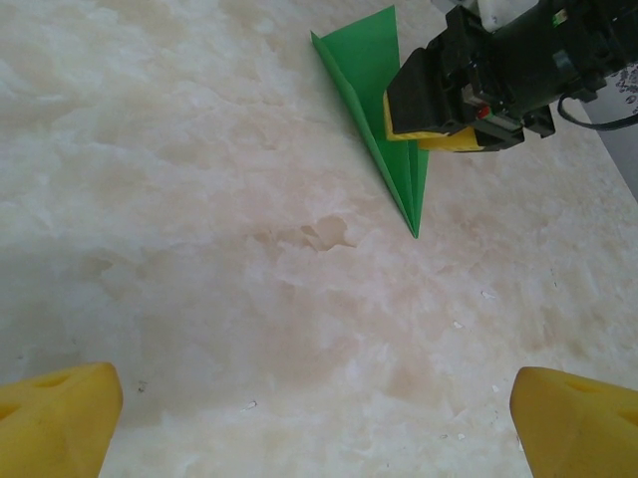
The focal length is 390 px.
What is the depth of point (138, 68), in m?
0.266
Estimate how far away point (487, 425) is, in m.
0.282
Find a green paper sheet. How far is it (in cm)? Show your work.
Location: (360, 54)
Endpoints: (353, 24), (418, 231)
Apparent size = √((418 - 353)² + (231 - 24)²) = 217 px
Real size ≈ 19.1 cm
Depth = focal length · real size / apparent size = 390 · 19.1 / 217 = 34.3 cm
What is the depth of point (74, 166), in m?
0.219
